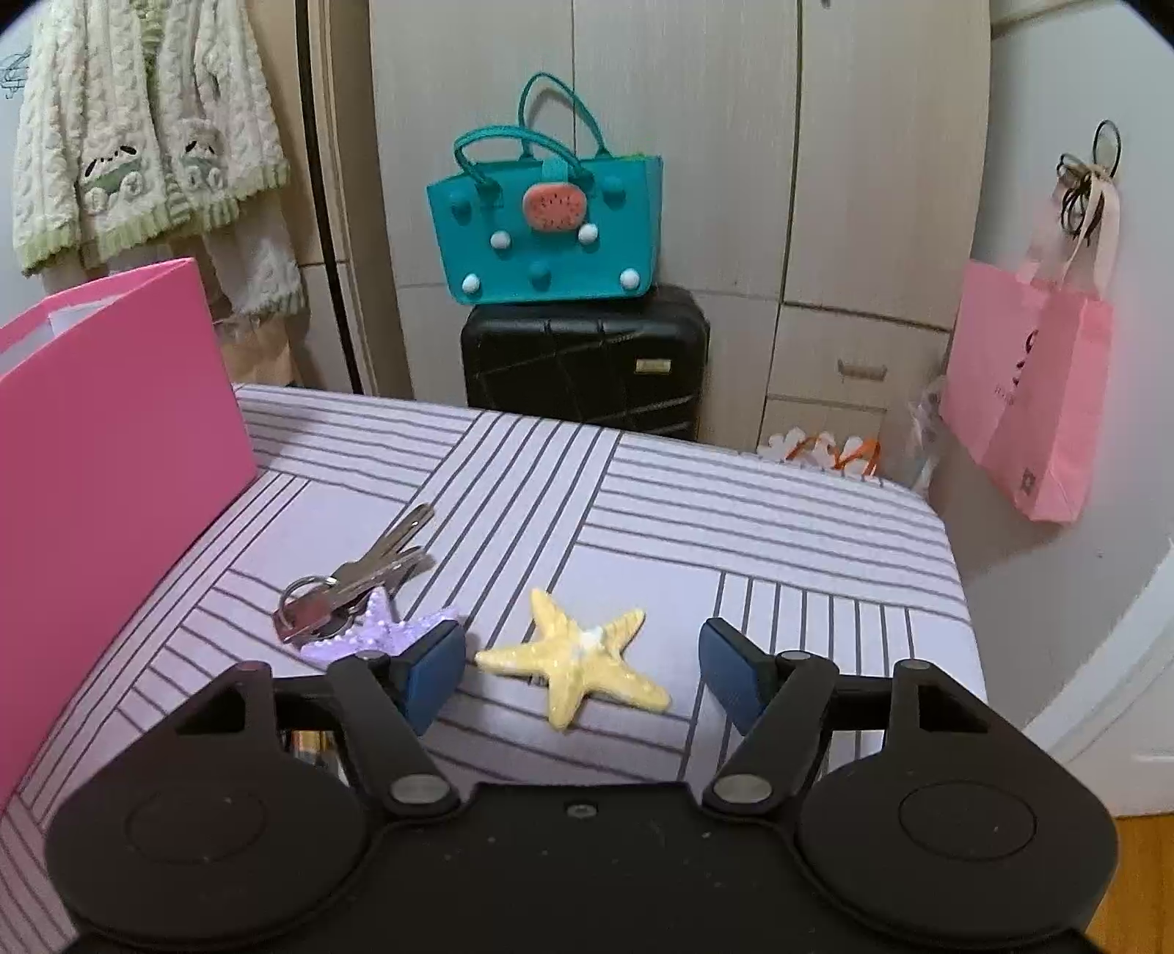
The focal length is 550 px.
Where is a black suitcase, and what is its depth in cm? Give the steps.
Position in the image: (613, 362)
Opposite edges: (461, 335), (705, 365)
Size in pixels = √((705 - 461)² + (365 - 335)²) = 246 px
Real size ≈ 35.0 cm
Distance from the camera = focal length · real size / size in pixels = 550 · 35.0 / 246 = 78.3 cm
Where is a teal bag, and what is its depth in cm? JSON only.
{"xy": [560, 227], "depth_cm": 65.5}
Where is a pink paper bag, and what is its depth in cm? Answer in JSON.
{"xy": [124, 442], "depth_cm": 15.2}
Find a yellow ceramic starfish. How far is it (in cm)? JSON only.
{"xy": [577, 660], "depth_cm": 15.2}
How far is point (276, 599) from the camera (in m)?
0.177
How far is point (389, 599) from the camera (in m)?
0.177
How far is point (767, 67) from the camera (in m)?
0.598
